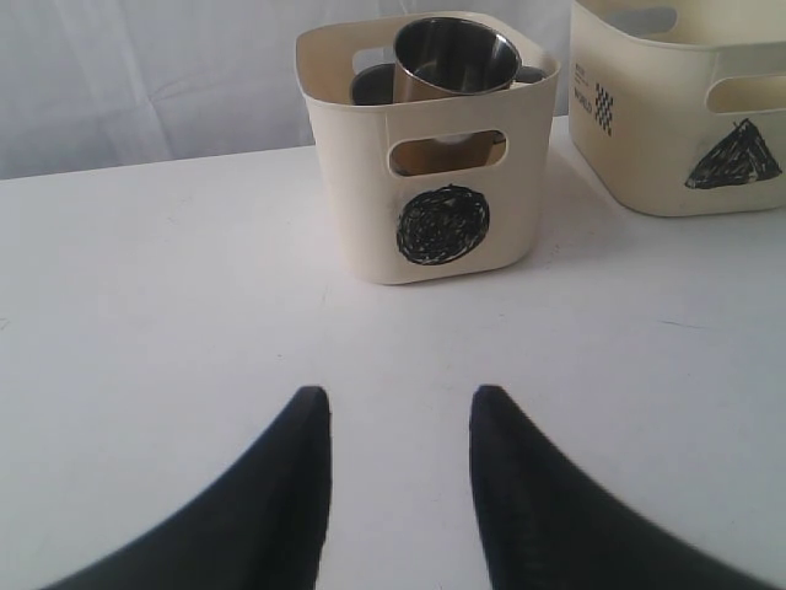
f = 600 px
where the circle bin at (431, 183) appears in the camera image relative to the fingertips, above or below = above
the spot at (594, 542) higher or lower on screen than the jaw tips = lower
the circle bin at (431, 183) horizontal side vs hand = right
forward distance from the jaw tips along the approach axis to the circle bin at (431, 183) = 33.5 centimeters
